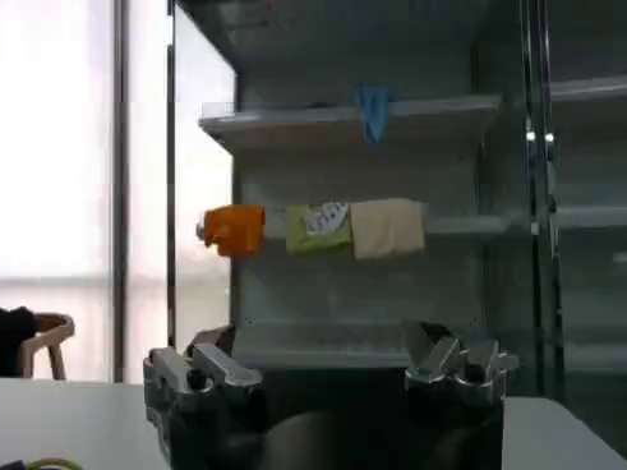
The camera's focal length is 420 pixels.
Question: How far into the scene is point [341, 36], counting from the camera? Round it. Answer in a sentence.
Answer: Along the camera's viewing axis, point [341, 36] is 152 cm out.

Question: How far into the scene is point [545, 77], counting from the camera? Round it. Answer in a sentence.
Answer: Along the camera's viewing axis, point [545, 77] is 100 cm out.

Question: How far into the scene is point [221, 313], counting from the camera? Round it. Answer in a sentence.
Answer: Along the camera's viewing axis, point [221, 313] is 151 cm out.

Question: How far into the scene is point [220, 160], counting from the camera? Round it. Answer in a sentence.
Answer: Along the camera's viewing axis, point [220, 160] is 157 cm out.

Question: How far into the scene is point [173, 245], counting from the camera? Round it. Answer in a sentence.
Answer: Along the camera's viewing axis, point [173, 245] is 118 cm out.

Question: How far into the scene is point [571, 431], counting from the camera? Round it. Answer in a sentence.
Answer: Along the camera's viewing axis, point [571, 431] is 49 cm out.

